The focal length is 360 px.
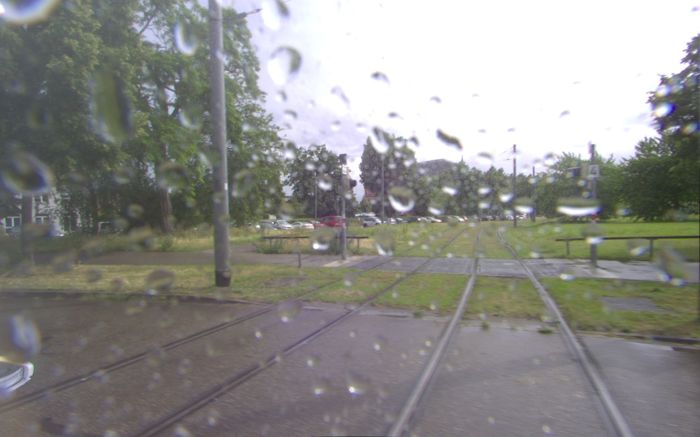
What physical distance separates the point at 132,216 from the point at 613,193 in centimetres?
4829

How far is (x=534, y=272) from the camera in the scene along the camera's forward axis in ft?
33.3

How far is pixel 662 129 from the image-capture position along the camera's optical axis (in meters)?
13.0

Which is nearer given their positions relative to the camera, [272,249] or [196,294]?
[196,294]

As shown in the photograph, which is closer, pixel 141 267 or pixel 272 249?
pixel 141 267

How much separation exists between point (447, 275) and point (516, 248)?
964 centimetres

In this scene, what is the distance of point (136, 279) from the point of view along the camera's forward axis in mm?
8795

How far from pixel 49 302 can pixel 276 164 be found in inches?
952

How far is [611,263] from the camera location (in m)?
11.8

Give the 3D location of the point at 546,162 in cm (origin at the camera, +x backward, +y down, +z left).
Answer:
(-4628, -776, -2531)

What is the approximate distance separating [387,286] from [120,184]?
2481cm

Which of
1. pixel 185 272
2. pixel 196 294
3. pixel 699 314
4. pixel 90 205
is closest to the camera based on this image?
pixel 699 314

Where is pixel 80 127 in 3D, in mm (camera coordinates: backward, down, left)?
(-9394, -2460, 7100)

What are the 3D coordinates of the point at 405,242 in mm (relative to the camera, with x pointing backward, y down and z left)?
(-21200, 975, -3298)

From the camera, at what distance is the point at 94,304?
22.7ft

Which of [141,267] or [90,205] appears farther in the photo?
[90,205]

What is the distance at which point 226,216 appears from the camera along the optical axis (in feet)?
25.6

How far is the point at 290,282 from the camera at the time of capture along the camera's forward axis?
8.79 m

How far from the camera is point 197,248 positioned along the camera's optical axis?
57.7 feet

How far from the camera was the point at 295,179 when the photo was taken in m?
74.0

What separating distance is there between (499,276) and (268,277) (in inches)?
242

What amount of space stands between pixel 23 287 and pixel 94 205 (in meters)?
18.6

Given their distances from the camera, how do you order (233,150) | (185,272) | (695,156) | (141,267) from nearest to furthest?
1. (185,272)
2. (141,267)
3. (695,156)
4. (233,150)
